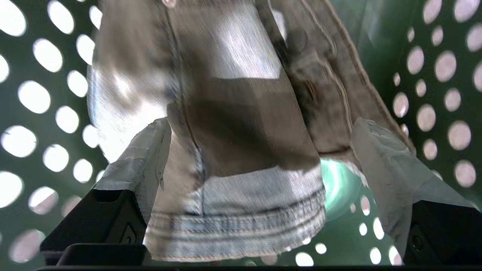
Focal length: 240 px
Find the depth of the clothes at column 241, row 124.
Maybe 14.1 centimetres.

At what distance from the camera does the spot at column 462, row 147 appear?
It's about 14.0 centimetres away.

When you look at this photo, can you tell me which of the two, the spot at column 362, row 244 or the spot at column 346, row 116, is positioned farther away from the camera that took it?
The spot at column 362, row 244, by depth.

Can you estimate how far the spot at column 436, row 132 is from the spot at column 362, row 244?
approx 11.8 centimetres

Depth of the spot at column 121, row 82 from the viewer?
Its depth is about 13.1 centimetres.

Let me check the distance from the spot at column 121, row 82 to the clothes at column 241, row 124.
Looks like 6.9 centimetres.

